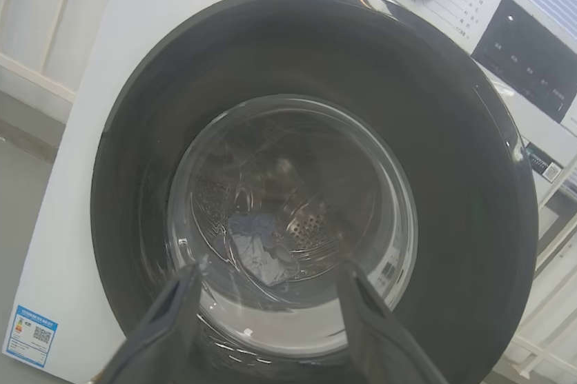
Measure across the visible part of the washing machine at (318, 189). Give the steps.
Real size ≈ 50.6 cm
Edges: (71, 111), (534, 258)
Size in the image = √((534 − 71)² + (258 − 111)²) = 486 px
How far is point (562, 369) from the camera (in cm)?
137.6
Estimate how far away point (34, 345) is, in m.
0.531
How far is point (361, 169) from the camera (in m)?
0.425
